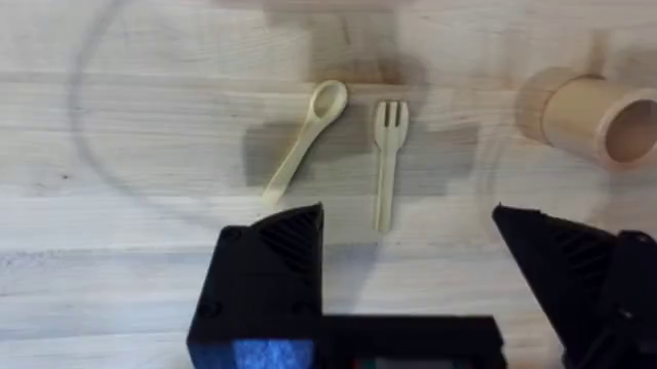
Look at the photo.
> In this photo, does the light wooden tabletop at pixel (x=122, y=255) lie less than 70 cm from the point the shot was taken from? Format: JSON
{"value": true}
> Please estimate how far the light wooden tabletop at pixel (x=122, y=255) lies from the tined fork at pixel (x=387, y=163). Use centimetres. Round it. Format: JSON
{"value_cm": 23}
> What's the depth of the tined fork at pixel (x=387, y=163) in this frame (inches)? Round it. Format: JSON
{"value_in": 12}
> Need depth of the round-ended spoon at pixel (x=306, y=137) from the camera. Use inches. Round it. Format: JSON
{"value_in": 11}
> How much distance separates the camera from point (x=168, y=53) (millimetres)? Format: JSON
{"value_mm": 255}
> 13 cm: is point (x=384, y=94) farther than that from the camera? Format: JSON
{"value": true}
